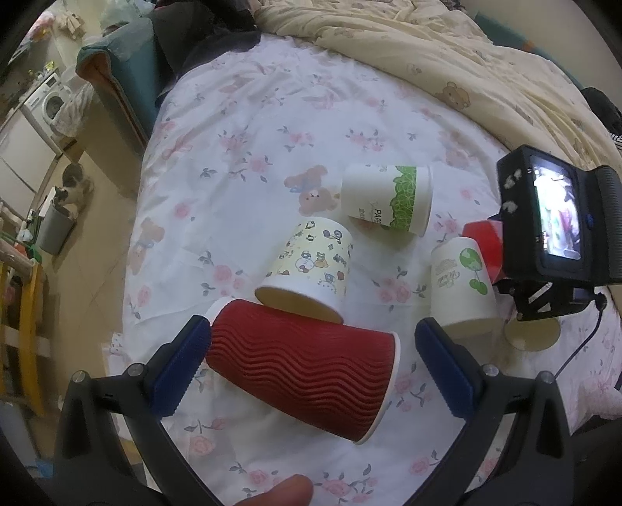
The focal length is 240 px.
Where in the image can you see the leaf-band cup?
(388, 200)

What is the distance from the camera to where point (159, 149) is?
276 millimetres

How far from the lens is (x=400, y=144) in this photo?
1.004ft

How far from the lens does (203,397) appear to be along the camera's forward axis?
166 mm

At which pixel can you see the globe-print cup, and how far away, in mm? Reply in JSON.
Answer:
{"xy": [462, 288], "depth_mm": 164}

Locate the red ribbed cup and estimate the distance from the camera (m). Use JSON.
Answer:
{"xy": [301, 366], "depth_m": 0.127}

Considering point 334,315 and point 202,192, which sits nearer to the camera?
point 334,315

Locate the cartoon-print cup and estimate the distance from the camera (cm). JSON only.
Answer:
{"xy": [311, 268], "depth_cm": 16.2}

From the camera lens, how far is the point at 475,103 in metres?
0.297

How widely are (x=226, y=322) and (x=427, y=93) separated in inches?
19.89

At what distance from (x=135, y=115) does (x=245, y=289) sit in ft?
1.202

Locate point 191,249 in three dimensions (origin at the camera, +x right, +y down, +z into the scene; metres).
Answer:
(-0.121, 0.000, 0.219)

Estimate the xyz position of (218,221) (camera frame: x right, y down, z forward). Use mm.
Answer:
(-99, -30, 237)

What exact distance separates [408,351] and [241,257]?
18.2 centimetres

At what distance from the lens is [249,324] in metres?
0.147

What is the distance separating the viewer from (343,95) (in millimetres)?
349

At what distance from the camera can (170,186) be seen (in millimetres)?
250

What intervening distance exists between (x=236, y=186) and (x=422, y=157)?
0.831ft

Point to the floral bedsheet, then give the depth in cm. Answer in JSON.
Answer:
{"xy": [241, 129], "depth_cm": 30.1}

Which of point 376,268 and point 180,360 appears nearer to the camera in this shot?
point 180,360

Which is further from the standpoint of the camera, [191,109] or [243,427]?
[191,109]

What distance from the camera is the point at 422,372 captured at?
18.7 centimetres
